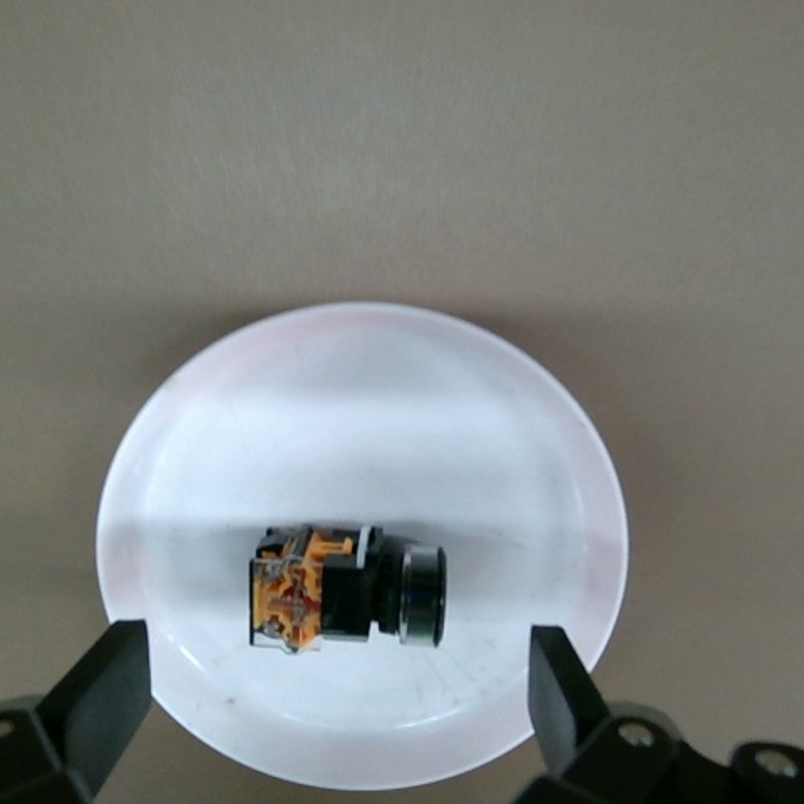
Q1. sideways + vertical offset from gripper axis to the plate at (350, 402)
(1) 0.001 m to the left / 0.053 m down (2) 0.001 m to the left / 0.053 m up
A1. 2

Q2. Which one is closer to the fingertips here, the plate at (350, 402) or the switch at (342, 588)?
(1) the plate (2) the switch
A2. 2

